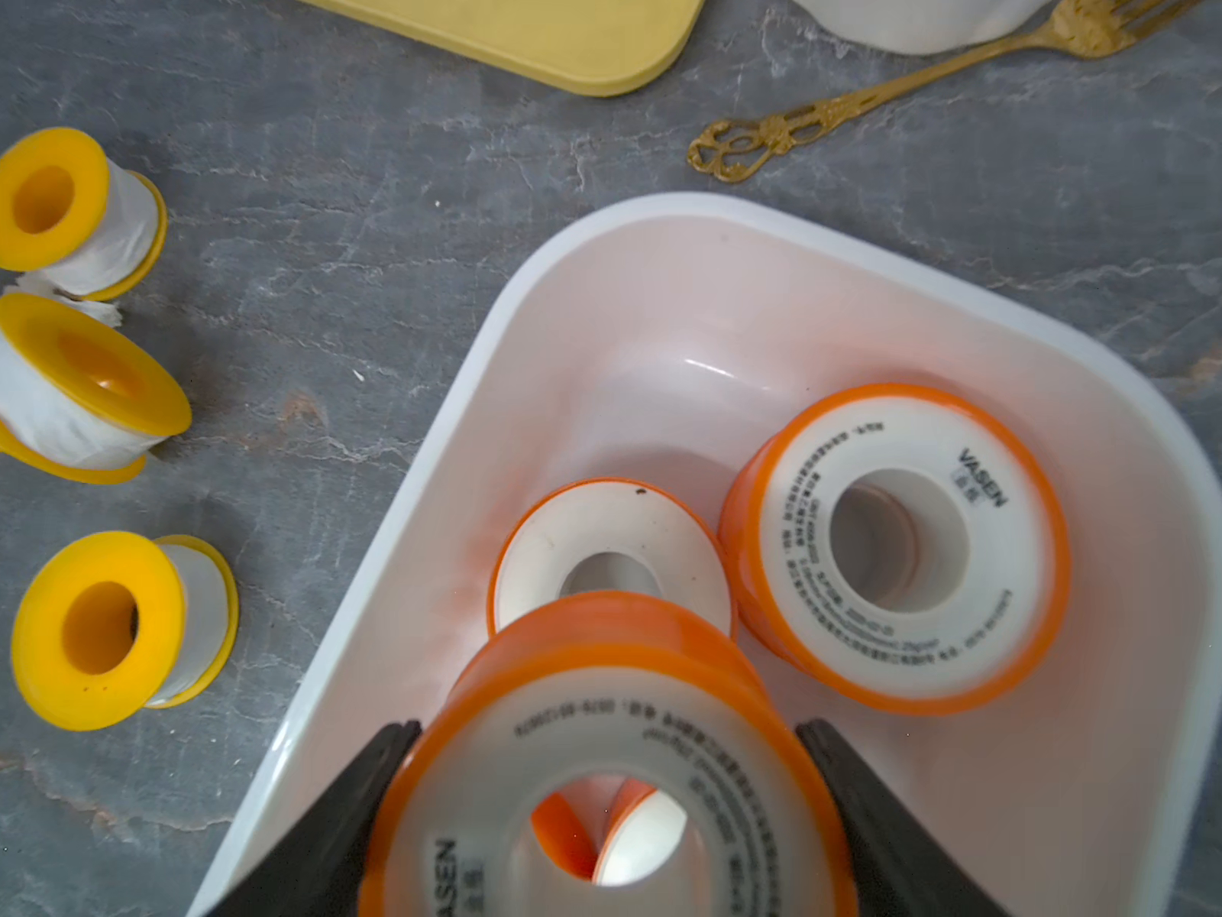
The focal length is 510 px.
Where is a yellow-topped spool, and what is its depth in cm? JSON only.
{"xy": [127, 609], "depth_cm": 18.2}
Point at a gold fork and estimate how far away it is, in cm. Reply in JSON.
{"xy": [1090, 30], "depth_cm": 18.5}
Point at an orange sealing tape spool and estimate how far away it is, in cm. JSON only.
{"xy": [606, 685], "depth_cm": 6.9}
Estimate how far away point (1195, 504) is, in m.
0.101
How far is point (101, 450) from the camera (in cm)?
17.0
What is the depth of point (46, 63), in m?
0.242
